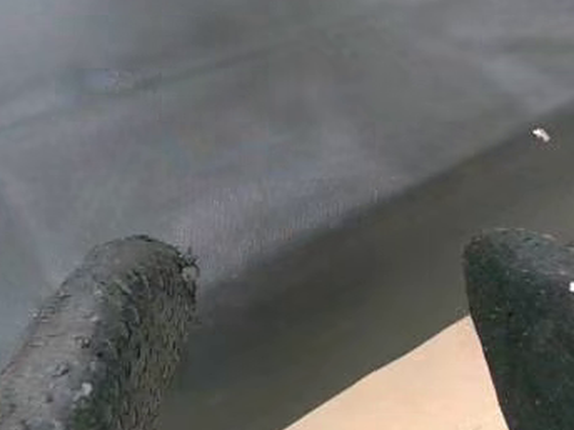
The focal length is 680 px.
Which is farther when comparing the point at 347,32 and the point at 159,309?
the point at 347,32

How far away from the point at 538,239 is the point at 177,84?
0.165 m

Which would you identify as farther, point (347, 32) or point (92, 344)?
point (347, 32)

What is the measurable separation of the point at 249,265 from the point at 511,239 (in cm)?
11.6

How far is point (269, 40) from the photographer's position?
253 mm

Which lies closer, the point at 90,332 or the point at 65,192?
the point at 90,332

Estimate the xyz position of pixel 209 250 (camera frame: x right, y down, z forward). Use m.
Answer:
(-0.023, 0.010, 0.198)

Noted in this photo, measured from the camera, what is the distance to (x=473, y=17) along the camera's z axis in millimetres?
283

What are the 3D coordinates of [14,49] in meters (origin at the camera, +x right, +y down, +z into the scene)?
(-0.092, -0.056, 0.227)

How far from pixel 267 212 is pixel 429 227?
6.3 cm

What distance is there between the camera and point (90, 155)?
0.683 feet

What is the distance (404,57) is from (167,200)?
0.373ft

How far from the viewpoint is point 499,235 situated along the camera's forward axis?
3.72 inches

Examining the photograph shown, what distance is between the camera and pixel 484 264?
0.312ft

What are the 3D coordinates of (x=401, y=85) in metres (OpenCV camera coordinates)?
(0.042, -0.048, 0.253)

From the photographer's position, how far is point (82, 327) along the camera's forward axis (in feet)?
0.229

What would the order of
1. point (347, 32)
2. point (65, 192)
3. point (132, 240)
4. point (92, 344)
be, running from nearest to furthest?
point (92, 344)
point (132, 240)
point (65, 192)
point (347, 32)

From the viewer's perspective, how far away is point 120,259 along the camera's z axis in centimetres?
8.5

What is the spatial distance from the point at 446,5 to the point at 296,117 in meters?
0.098

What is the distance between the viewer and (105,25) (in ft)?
0.794

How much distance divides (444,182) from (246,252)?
0.254 feet

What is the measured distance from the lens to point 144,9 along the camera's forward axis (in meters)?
0.251

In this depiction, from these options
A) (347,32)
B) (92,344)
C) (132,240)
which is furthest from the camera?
(347,32)
